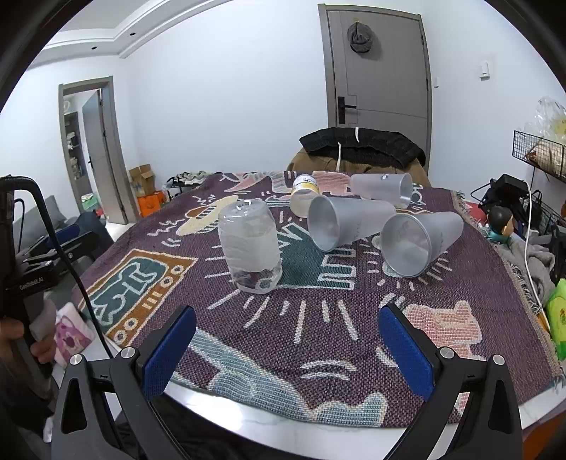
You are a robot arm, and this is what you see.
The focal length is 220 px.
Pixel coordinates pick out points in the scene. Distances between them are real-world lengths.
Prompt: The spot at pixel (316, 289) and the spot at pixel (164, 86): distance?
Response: ~2607 mm

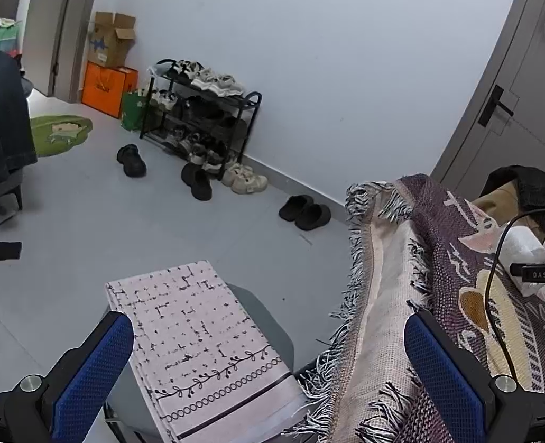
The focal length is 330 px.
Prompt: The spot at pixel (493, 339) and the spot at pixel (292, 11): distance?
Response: ~1763 mm

